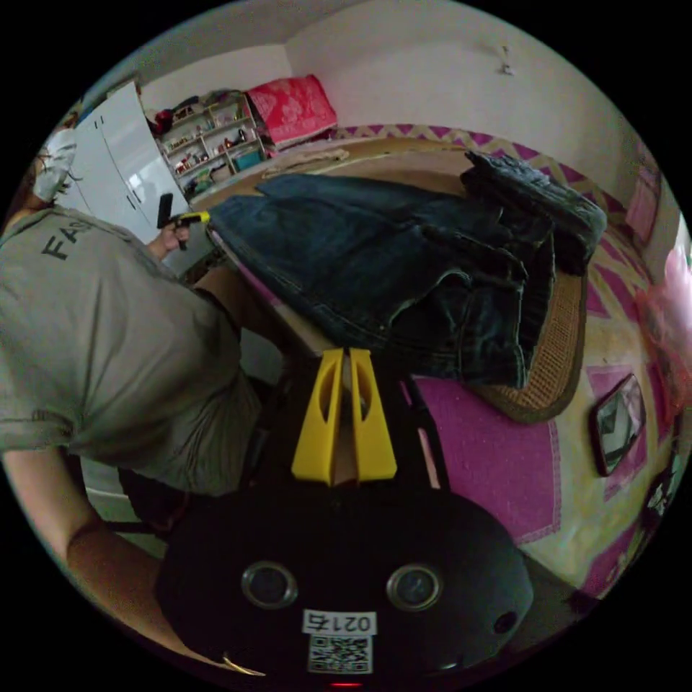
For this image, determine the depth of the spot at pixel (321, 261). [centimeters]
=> About 35.7 cm.
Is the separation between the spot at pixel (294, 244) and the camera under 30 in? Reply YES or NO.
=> YES
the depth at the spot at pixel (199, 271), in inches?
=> Roughly 87.6 in.
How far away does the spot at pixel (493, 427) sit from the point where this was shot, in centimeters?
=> Looks like 21.6 cm.
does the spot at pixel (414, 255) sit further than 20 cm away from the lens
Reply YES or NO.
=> YES
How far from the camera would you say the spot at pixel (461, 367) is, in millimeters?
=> Looks like 180 mm.
